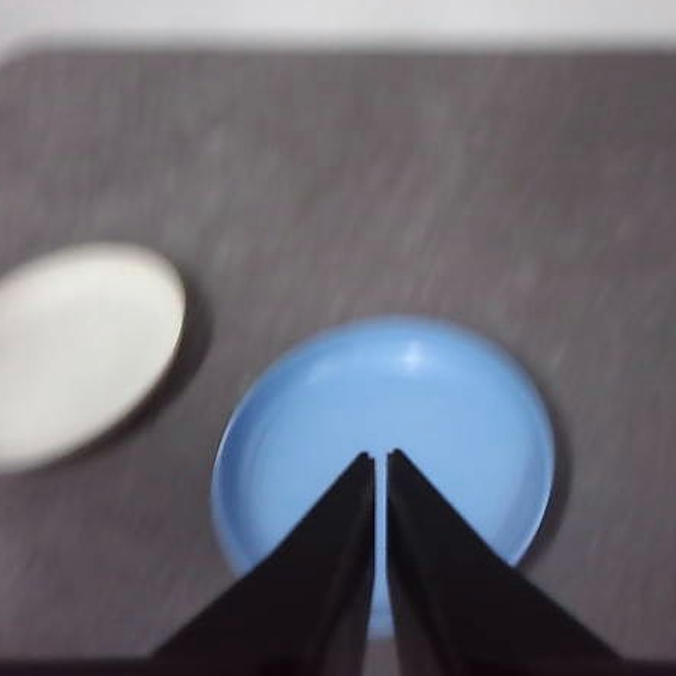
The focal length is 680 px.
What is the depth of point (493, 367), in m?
0.432
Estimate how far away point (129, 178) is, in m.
0.677
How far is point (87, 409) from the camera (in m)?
0.480
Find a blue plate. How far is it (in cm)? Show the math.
Position in the image: (428, 388)
Edge pixels: (221, 449), (551, 436)
Apparent size = √((551 - 221)² + (449 - 436)²) = 330 px
True size ≈ 19.9 cm
Depth = focal length × true size / apparent size = 680 × 19.9 / 330 = 41.0 cm
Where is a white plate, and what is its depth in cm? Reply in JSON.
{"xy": [59, 349], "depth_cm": 53.1}
